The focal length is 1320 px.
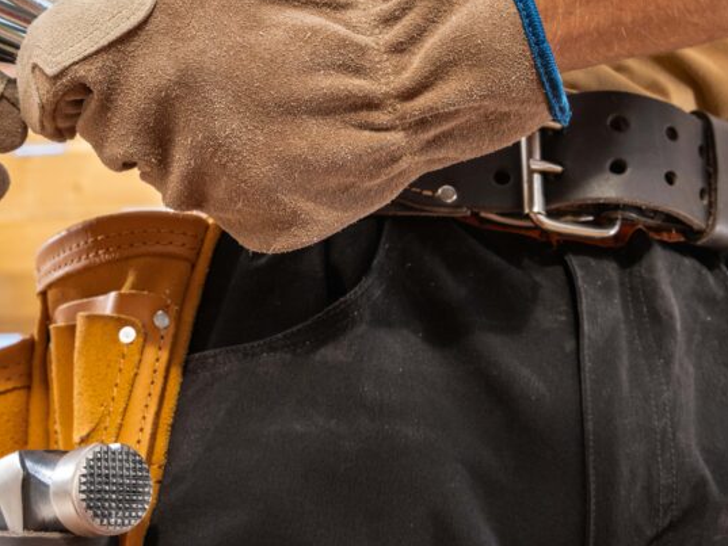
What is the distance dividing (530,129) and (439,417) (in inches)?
7.6

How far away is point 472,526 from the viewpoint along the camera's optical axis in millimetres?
770

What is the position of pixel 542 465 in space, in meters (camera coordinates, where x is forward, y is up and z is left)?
(0.79, -0.11, -0.11)

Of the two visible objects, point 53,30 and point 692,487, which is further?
point 692,487

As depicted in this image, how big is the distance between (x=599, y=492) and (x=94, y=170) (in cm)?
395

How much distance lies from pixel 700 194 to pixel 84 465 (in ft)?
1.37

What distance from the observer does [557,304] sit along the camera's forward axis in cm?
81

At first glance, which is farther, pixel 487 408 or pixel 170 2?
pixel 487 408

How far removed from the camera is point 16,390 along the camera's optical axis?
2.90 feet

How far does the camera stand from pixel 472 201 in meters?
0.80

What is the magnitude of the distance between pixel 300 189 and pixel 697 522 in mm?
323

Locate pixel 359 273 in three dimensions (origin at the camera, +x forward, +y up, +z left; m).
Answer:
(0.82, 0.00, 0.00)

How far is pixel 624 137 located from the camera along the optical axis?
815mm

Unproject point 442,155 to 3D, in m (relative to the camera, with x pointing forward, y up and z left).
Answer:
(0.69, 0.06, -0.04)

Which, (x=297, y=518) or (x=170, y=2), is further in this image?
(x=297, y=518)

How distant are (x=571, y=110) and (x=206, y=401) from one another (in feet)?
0.95

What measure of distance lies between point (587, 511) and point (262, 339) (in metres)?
0.22

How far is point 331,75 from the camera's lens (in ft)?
2.14

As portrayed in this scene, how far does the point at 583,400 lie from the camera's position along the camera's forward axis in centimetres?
78

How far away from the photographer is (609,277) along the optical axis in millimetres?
825

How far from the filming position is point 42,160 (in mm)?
4655
